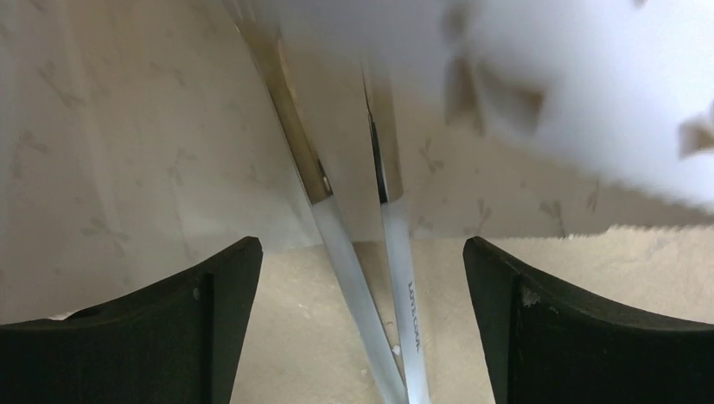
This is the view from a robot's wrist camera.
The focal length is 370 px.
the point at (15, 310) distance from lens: 0.219 m
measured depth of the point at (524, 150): 0.203 m
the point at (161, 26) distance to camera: 0.197 m
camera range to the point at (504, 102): 0.200 m
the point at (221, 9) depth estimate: 0.196 m
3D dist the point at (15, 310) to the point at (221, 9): 0.209 m
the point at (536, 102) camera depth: 0.199 m
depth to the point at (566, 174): 0.204 m
